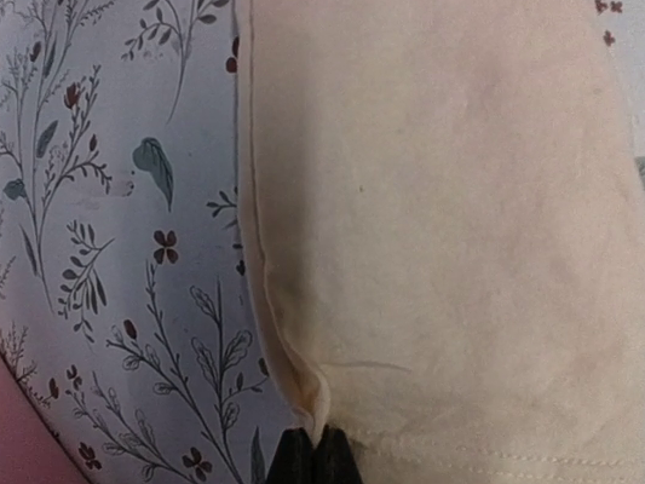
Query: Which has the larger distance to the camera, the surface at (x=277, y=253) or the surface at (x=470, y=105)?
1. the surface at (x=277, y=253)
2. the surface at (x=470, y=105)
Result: 1.
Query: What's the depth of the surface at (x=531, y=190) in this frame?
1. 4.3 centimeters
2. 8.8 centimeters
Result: 2.
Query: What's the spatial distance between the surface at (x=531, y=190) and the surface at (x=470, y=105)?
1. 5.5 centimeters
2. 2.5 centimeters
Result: 2.
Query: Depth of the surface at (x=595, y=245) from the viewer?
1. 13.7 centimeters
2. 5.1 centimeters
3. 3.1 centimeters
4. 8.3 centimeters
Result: 4.
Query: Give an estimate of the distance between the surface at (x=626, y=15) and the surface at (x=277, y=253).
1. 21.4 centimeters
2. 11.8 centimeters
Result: 2.
